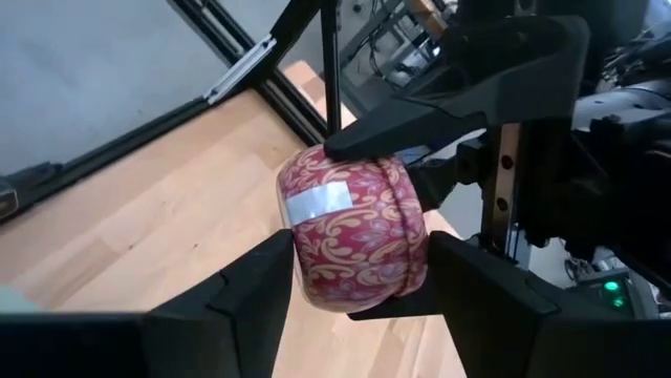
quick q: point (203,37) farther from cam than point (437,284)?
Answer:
Yep
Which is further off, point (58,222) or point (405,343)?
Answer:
Point (405,343)
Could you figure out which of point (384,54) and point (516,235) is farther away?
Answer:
Point (384,54)
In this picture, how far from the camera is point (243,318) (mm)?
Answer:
Approx. 63 mm
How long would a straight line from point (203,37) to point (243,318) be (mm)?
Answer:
Approx. 666 mm
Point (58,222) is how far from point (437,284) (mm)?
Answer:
Approx. 429 mm
